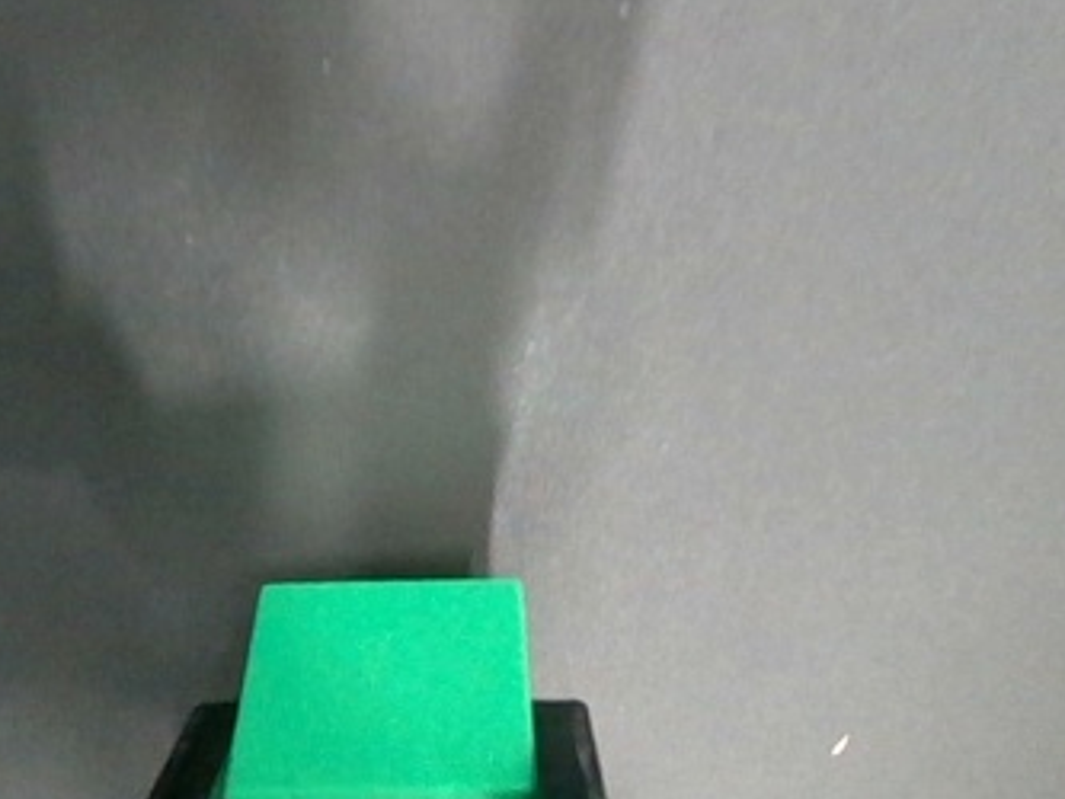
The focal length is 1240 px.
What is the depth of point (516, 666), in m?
0.152
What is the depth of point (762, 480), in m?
0.185
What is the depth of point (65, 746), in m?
0.193
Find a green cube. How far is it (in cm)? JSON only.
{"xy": [378, 778], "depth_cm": 13.7}
